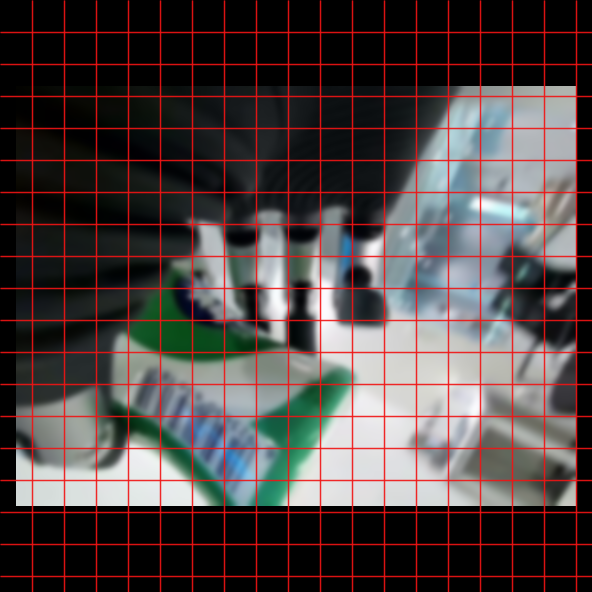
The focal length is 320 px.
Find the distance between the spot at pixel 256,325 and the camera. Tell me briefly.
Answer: Maybe 5.9 inches.
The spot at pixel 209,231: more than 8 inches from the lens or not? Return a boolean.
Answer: False
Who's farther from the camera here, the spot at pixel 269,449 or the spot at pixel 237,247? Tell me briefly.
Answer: That's the spot at pixel 237,247.
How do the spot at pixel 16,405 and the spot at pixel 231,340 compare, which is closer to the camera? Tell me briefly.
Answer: The spot at pixel 16,405, by the look of it.
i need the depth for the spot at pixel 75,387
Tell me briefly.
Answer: I'd say 2.4 inches.
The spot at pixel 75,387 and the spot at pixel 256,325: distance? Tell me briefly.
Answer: Around 3.6 inches, point to point.
